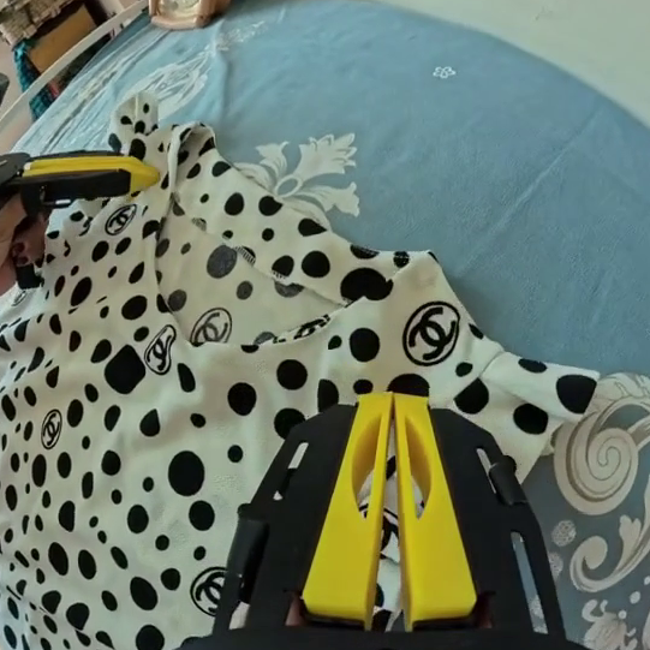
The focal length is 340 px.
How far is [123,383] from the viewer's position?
26.5 cm

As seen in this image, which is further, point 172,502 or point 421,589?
point 172,502

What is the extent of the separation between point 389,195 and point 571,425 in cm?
22.6

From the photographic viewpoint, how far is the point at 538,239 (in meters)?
0.229

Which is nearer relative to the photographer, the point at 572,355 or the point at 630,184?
the point at 572,355

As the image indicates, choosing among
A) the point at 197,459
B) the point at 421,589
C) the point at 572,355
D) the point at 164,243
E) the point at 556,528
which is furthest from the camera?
the point at 164,243

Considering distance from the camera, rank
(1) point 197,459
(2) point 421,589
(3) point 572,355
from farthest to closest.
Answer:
1. (1) point 197,459
2. (3) point 572,355
3. (2) point 421,589

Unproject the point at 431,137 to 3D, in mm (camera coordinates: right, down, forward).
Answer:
(91, -181, 290)

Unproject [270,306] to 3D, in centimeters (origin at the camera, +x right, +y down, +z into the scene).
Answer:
(-4.1, -1.4, 26.1)

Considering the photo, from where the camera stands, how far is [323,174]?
30.0cm

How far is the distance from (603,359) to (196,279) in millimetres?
330

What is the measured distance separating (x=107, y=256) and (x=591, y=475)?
18.61 inches

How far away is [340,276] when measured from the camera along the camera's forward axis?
0.247 m

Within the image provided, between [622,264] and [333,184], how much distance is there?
0.252m

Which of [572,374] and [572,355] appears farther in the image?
[572,355]

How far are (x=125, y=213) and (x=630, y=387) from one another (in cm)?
49.7

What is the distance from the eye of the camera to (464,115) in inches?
11.55

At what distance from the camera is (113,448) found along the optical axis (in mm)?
248

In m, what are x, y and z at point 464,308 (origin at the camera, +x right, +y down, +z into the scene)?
(0.096, -0.015, 0.223)

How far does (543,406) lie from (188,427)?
0.796 ft

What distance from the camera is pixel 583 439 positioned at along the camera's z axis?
169 millimetres

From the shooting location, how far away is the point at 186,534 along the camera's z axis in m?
0.207

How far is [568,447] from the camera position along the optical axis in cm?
17.0
